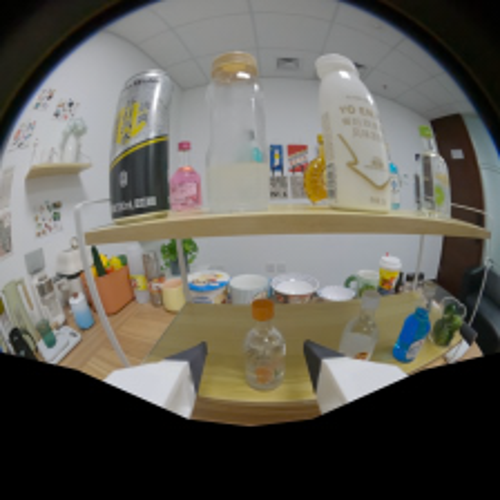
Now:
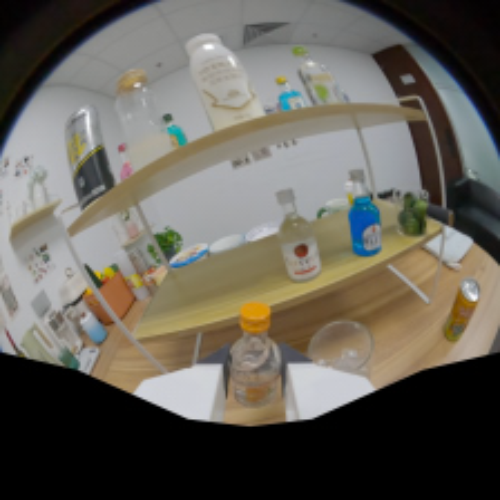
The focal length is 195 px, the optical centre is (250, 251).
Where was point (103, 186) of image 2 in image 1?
[153, 200]
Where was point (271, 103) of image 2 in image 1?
hidden
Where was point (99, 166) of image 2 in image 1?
[154, 165]
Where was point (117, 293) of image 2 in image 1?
[117, 288]
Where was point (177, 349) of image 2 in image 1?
hidden
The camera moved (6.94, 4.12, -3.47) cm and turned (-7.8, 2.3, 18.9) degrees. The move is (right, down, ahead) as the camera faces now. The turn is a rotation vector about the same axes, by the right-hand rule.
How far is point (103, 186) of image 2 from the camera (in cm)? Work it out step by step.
In image 1: (153, 200)
Lens distortion: too large to triangulate
Depth by eye ≈ 15.6 cm
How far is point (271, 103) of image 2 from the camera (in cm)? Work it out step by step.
In image 1: hidden, so can't triangulate
Depth by eye ≈ 154.8 cm
